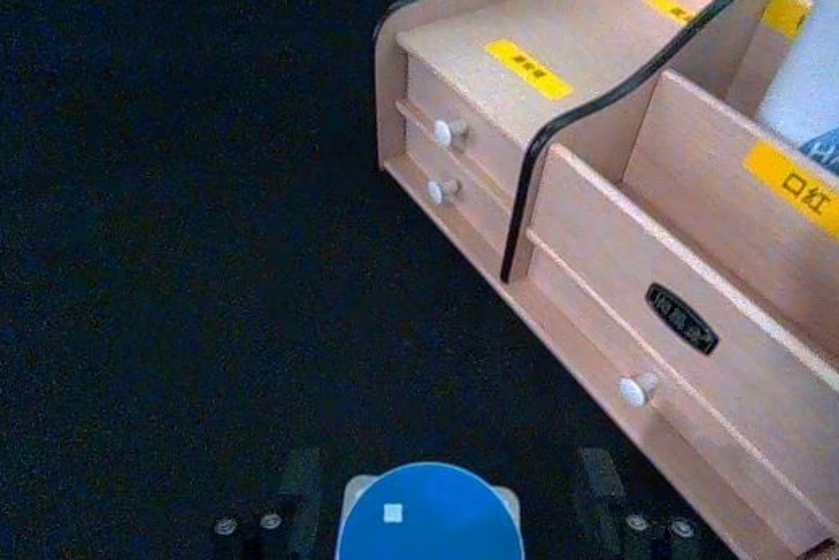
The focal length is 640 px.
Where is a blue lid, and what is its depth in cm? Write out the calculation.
Pixel: (428, 533)
Edges: (340, 541), (516, 526)
Apparent span = sqrt((516 - 340)**2 + (541 - 526)**2) = 177 px
True span ~ 5.1 cm
Distance from the camera = focal length * true span / apparent span = 640 * 5.1 / 177 = 18.4 cm
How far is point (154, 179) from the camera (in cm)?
35.3
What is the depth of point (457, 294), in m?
0.310
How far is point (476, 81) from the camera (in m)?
0.284
